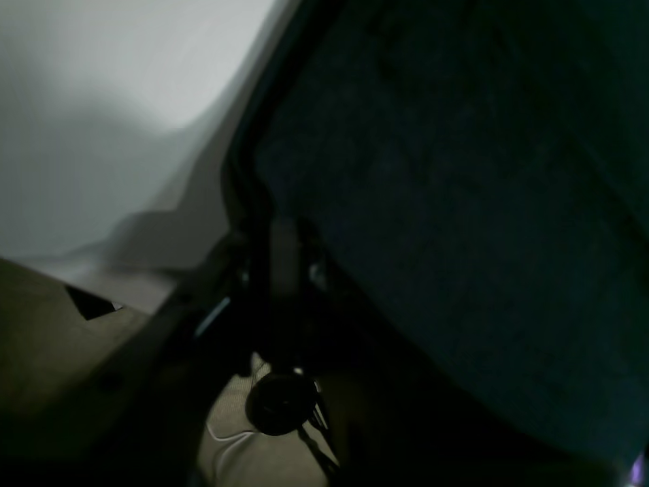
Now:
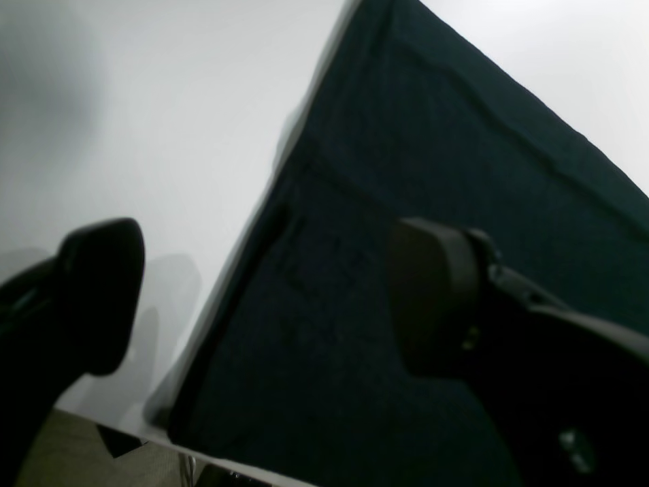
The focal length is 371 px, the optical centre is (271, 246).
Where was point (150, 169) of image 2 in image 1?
out of view
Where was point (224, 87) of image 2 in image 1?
out of view
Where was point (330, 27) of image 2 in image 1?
out of view
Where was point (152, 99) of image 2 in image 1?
out of view
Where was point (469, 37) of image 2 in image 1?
out of view
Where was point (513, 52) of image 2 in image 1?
out of view
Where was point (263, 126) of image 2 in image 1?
out of view
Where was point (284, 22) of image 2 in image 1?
out of view
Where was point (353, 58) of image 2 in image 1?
out of view
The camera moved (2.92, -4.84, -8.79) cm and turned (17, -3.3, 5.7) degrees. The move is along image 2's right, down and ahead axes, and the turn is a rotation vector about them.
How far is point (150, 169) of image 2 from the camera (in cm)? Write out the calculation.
Match in image 1: out of view, so can't triangulate
Depth ~ 21.5 cm
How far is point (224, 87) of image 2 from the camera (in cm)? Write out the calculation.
Match in image 1: out of view, so can't triangulate
Depth ~ 22.6 cm
